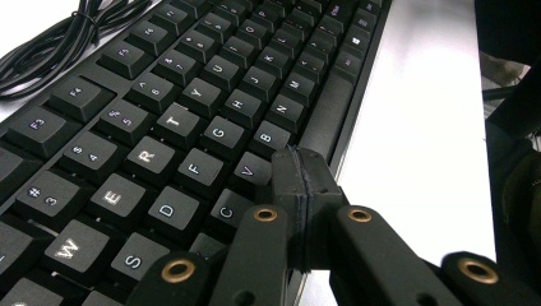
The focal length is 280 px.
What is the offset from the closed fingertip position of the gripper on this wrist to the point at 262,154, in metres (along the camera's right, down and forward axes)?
(-0.013, -0.007, 0.007)

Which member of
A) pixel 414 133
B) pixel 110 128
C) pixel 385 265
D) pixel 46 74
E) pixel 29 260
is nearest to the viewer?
pixel 385 265

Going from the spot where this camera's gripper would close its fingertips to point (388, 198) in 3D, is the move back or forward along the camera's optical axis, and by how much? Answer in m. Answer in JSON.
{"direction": "forward", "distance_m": 0.030}

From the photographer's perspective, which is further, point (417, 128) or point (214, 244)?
point (417, 128)

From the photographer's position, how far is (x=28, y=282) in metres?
0.080

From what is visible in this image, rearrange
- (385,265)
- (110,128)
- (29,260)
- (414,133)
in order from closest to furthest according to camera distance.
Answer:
1. (385,265)
2. (29,260)
3. (110,128)
4. (414,133)

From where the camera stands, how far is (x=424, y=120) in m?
0.180

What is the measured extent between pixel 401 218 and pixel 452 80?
0.441 feet

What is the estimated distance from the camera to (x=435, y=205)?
0.147 m

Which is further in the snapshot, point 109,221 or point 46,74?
point 46,74

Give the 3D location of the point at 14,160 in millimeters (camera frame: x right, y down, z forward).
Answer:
(-88, 2, 94)

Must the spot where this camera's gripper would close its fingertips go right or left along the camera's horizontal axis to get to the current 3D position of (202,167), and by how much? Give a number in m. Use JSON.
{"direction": "left", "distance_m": 0.037}

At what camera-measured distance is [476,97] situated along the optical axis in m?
0.206

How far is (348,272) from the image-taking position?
6.2 centimetres

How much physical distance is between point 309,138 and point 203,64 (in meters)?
0.066

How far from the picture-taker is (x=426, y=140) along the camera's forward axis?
0.560 ft

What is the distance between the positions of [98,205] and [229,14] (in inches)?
4.88

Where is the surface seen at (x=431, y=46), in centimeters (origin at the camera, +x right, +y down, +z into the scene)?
(13.4, -8.8, 22.8)

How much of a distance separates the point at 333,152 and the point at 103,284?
0.342ft

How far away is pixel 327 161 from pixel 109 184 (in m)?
0.090

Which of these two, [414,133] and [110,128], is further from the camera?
[414,133]

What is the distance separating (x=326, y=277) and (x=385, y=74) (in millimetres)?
149

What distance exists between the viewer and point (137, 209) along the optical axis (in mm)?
97

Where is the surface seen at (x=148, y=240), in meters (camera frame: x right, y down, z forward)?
(-0.041, 0.029, 0.092)

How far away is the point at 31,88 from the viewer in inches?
4.95

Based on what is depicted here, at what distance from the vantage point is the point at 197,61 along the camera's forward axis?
137 mm

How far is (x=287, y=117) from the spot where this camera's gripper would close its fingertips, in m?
0.031
